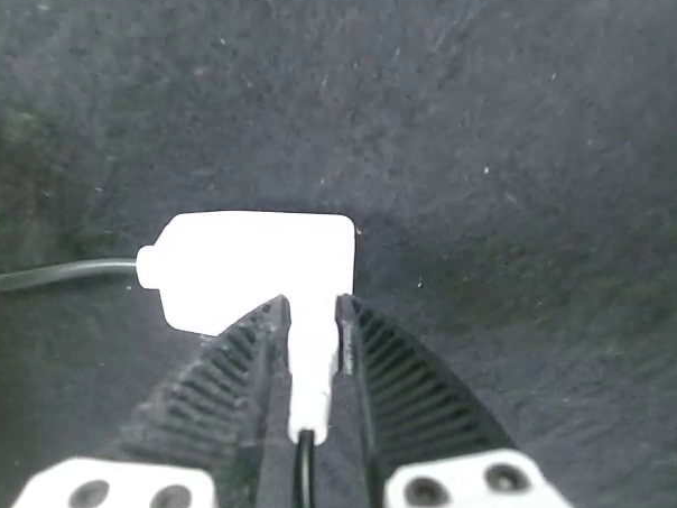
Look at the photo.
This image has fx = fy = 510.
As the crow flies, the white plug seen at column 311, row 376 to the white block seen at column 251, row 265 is 3.6cm.
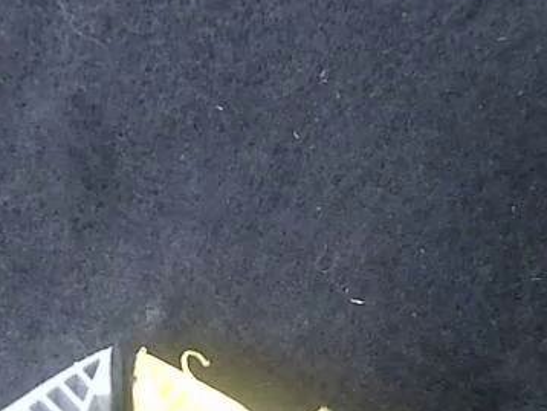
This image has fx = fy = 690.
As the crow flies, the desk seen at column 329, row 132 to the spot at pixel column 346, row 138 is 0.4cm.
